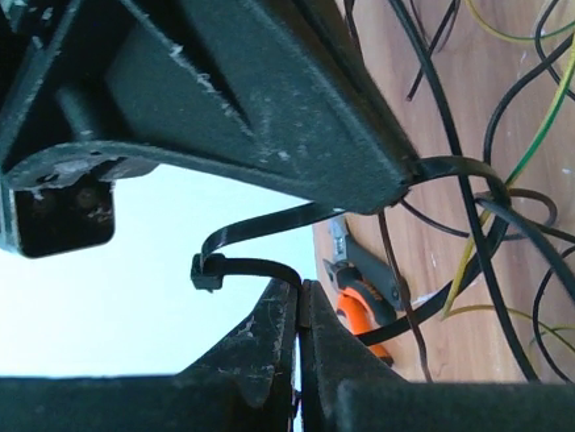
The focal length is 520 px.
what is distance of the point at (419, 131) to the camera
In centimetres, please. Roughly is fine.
Roughly 31 cm
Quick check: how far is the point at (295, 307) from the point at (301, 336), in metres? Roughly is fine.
Roughly 0.02 m
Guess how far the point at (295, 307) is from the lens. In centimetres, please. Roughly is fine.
Roughly 11 cm
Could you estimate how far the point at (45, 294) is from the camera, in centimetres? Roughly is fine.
Roughly 62 cm
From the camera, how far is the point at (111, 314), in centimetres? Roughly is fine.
Roughly 62 cm
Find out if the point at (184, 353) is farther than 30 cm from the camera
Yes
